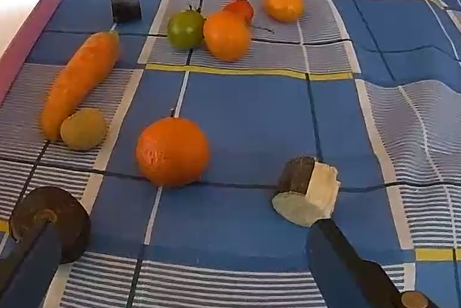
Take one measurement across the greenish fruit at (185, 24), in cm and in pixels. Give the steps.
Actual size ≈ 3.2 cm
Edge pixels: (185, 10), (185, 49)
Size in pixels = 49 - 10 = 39 px
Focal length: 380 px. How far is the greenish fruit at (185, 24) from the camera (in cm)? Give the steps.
Depth = focal length × actual size / size in pixels = 380 × 3.2 / 39 = 31.2 cm
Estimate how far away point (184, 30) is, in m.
0.294
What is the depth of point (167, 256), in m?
0.176
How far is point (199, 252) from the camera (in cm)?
17.7
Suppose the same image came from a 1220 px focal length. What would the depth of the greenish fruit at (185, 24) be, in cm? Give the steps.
Depth = focal length × actual size / size in pixels = 1220 × 3.2 / 39 = 100.1 cm
